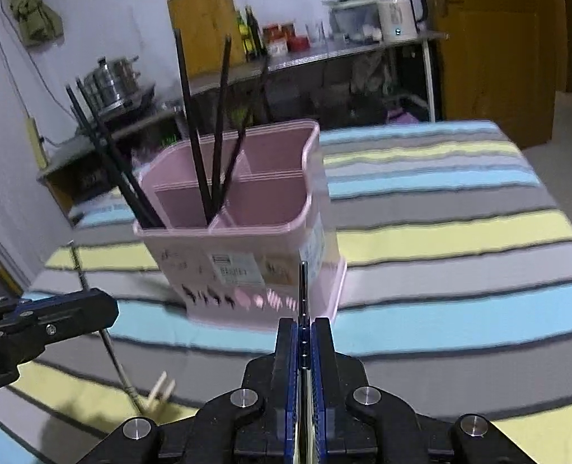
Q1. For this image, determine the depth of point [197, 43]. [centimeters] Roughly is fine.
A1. Point [197, 43] sits 143 cm from the camera.

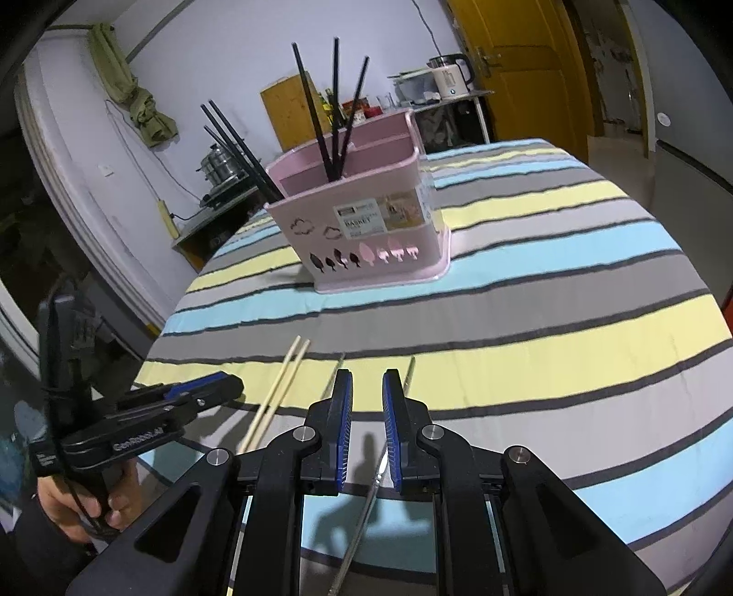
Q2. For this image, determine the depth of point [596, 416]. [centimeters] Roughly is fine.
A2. Point [596, 416] sits 11 cm from the camera.

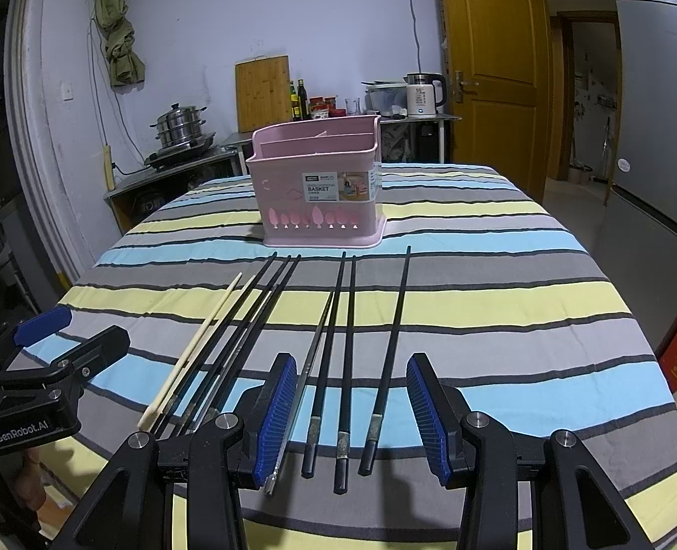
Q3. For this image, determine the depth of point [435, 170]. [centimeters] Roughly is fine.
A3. Point [435, 170] sits 62 cm from the camera.

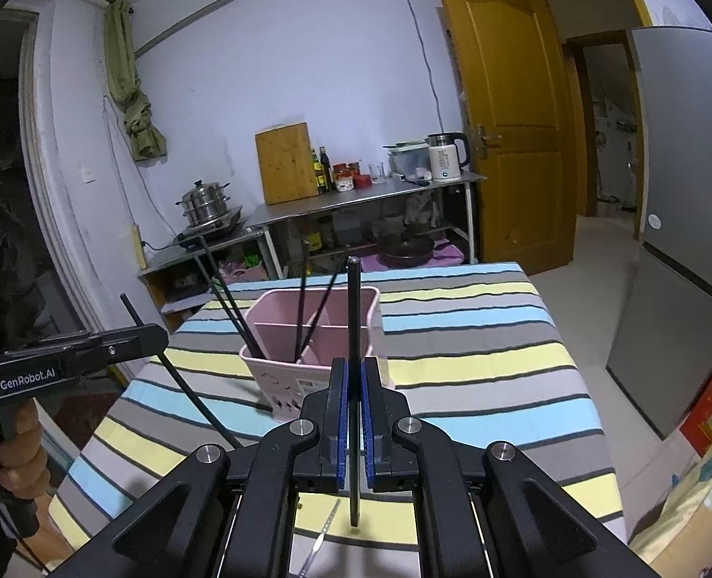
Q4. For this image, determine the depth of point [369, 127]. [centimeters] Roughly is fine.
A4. Point [369, 127] sits 158 cm from the camera.

